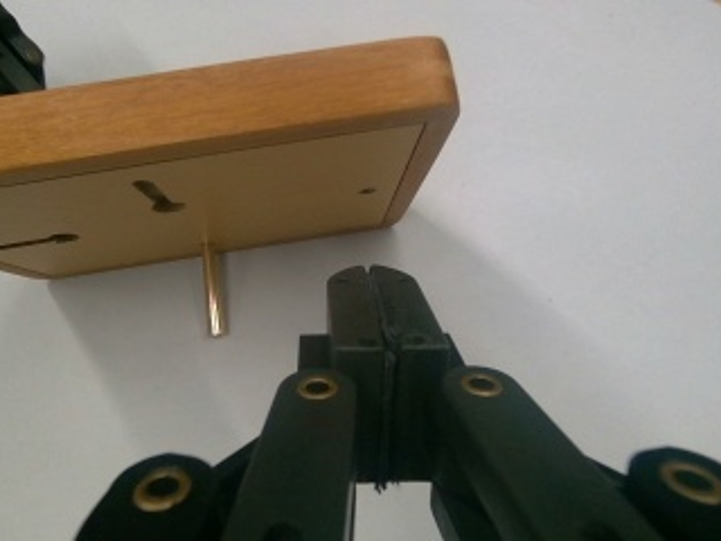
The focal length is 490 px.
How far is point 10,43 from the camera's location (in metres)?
0.211

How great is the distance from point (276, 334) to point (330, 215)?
0.055 meters

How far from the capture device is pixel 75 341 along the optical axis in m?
0.201

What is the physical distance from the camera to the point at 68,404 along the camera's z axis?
186mm

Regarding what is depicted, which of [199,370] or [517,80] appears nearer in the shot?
[199,370]

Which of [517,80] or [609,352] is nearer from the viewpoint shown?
[609,352]

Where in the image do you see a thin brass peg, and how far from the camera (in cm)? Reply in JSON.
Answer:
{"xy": [215, 291], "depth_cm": 20.6}

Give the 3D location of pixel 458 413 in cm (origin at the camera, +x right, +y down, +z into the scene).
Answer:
(1.3, 1.9, 6.7)

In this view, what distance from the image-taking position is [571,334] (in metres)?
0.204

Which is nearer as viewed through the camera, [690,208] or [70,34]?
[690,208]

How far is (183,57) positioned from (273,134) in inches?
9.57

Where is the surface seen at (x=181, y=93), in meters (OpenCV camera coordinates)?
(-0.042, -0.041, 0.110)

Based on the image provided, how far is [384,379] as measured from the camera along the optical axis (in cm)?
8.0

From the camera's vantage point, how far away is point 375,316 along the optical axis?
0.296 ft

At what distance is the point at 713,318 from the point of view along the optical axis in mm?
208

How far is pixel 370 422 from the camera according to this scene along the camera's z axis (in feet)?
0.260

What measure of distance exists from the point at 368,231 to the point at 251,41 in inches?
6.94

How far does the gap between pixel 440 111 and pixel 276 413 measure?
0.086 metres
